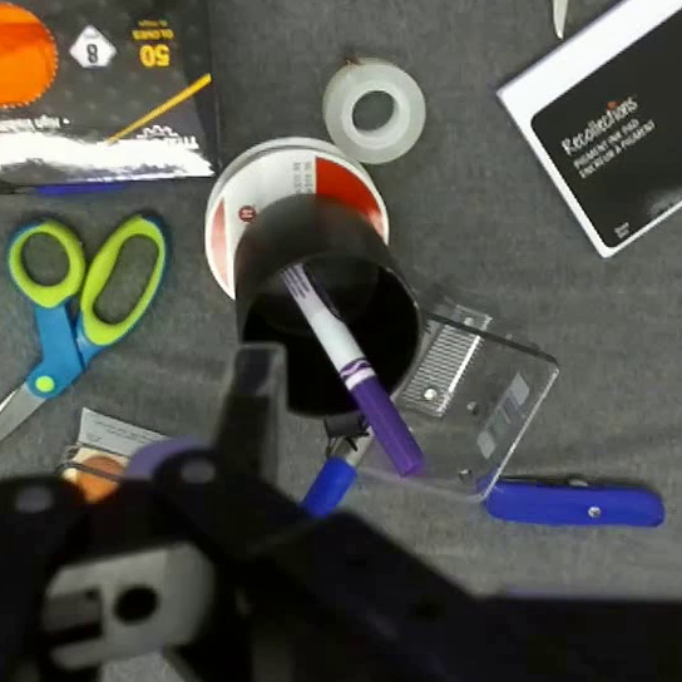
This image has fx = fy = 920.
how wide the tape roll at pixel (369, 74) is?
5.7 centimetres or so.
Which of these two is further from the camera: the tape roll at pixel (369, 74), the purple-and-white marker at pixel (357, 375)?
Looks like the tape roll.
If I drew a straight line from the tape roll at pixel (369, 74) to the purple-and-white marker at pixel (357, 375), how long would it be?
Somewhere around 17.4 centimetres.
